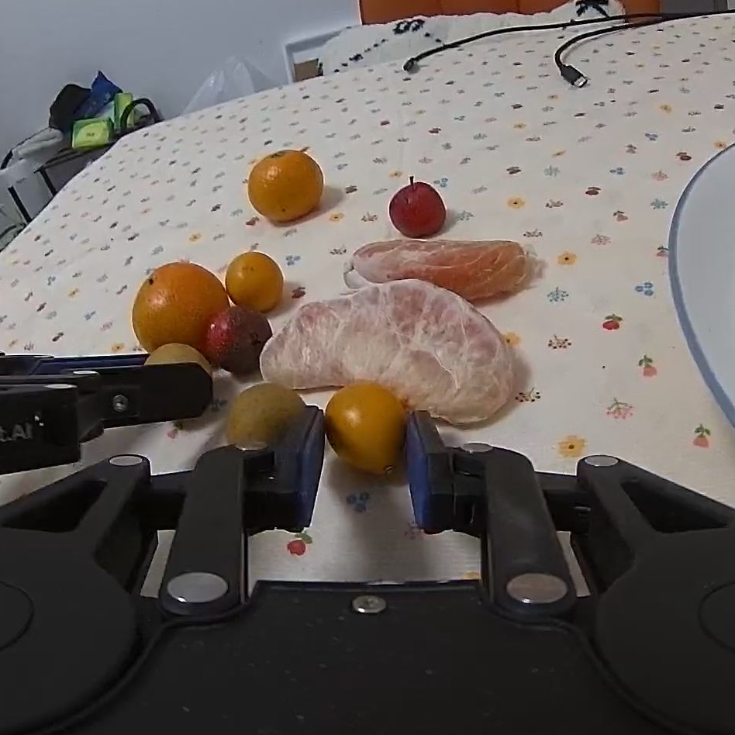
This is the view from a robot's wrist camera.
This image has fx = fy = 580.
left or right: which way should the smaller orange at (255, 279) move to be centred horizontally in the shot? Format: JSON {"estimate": "right"}
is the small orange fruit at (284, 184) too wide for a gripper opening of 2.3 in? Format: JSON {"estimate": false}
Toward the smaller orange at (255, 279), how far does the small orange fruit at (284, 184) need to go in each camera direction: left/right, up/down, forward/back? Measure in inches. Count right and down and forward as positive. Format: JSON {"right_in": -0.2, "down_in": 1.9, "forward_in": -2.1}
